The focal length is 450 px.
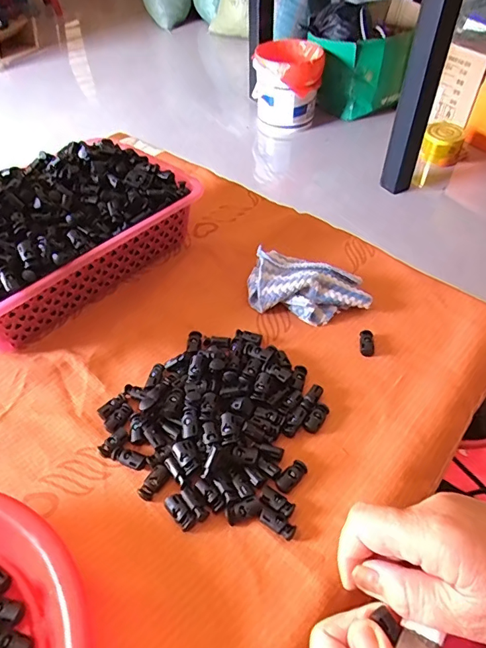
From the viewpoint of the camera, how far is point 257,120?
1803 mm

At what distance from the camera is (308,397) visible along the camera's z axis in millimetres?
402

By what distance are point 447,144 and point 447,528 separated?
1.655m

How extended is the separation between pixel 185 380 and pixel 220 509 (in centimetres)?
11.9

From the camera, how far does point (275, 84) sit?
1639 mm

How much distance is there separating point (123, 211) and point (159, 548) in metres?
0.329

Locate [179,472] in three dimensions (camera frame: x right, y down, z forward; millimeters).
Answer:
(-50, 116, 356)

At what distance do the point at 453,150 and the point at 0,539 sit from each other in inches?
68.67

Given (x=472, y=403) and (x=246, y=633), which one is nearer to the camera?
(x=246, y=633)

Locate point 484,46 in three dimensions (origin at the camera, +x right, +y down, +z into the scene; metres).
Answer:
(0.825, -0.949, 1.552)

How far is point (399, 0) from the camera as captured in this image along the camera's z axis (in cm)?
181.6

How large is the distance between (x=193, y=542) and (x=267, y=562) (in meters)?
0.056

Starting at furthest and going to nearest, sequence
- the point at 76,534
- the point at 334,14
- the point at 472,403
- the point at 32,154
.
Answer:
the point at 32,154 → the point at 334,14 → the point at 472,403 → the point at 76,534

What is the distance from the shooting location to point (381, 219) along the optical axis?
176.4 centimetres

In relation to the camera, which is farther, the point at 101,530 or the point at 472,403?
the point at 472,403

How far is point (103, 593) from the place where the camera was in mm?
306

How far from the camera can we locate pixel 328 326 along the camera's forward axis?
1.552ft

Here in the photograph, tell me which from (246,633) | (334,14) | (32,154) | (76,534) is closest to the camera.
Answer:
(246,633)

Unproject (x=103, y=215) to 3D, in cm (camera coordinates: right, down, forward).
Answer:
(-14.7, -11.4, 48.0)

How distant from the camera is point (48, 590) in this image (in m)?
0.287

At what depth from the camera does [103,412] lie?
15.64 inches

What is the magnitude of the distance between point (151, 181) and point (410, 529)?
0.427 m

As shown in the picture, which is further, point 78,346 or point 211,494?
point 78,346
